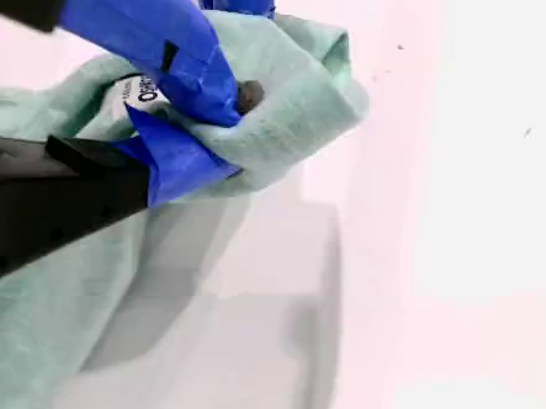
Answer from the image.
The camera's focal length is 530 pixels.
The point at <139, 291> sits 182 millimeters from the camera.
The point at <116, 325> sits 178 millimeters from the camera.
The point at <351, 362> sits 164 millimeters from the camera.
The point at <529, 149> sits 185 millimeters from the camera.
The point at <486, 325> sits 161 millimeters from the camera.
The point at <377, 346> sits 165 millimeters from the camera.
